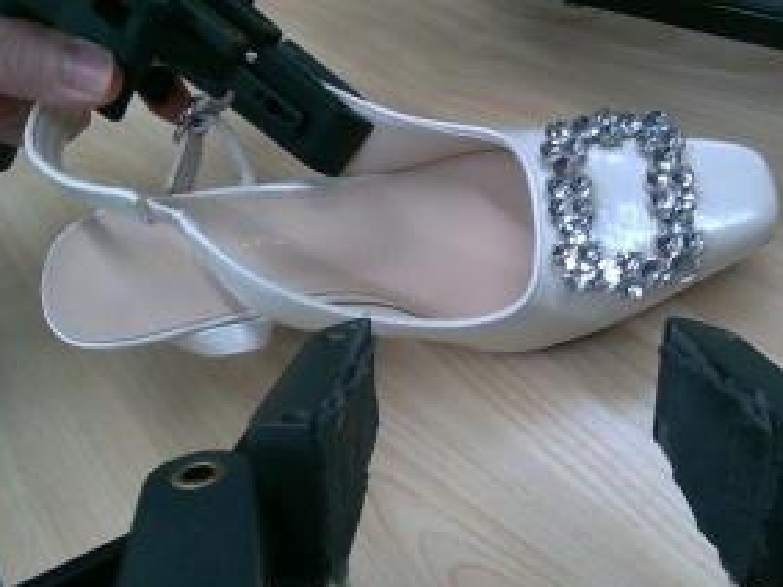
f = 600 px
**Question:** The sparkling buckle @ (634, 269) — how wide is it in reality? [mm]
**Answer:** 42 millimeters

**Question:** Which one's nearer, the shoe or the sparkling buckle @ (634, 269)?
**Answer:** The sparkling buckle

